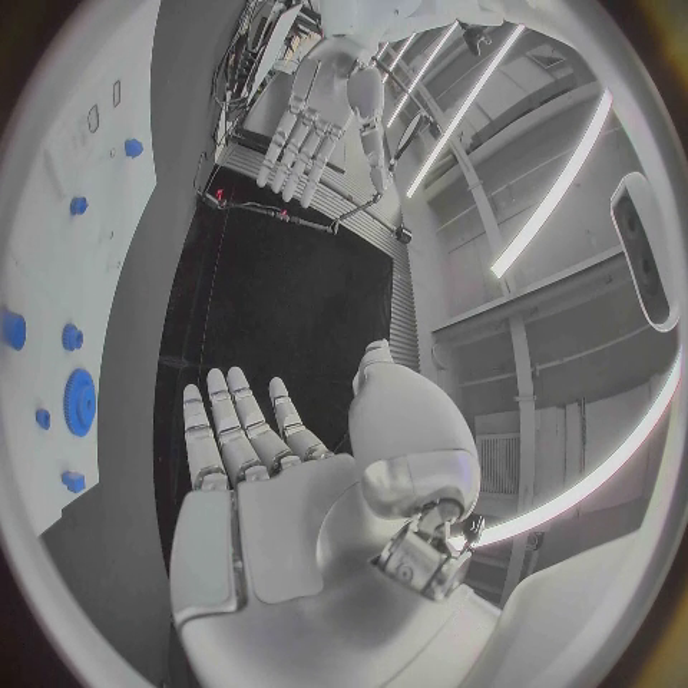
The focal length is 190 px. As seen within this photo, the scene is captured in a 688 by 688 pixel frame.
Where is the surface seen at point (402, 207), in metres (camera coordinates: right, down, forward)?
(0.821, -1.419, 2.189)

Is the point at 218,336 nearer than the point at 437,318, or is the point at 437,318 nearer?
the point at 218,336

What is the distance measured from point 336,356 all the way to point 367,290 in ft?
1.524

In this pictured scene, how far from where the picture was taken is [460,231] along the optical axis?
2490 millimetres

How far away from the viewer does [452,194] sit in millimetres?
2595

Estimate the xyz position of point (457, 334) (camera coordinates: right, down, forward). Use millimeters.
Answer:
(1416, -88, 2038)

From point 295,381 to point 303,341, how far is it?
7.04 inches

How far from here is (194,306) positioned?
2.382 ft

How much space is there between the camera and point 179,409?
652 millimetres

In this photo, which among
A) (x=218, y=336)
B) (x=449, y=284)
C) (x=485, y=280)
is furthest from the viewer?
(x=449, y=284)

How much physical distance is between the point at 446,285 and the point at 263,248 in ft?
8.525

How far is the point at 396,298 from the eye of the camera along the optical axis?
1616 mm

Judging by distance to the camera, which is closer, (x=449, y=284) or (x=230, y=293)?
(x=230, y=293)

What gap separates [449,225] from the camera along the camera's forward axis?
8.713ft

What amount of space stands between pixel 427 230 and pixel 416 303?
132.9 centimetres

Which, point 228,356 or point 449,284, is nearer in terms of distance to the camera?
point 228,356

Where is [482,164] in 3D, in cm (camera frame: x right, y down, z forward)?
(240.3, -240.9, 215.1)

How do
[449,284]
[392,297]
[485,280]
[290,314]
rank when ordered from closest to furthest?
[290,314]
[392,297]
[485,280]
[449,284]

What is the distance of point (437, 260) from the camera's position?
8.386 feet

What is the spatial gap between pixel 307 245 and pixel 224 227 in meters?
0.476

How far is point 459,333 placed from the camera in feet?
6.640

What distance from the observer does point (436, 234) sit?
9.068 feet

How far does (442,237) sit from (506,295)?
169.0 cm
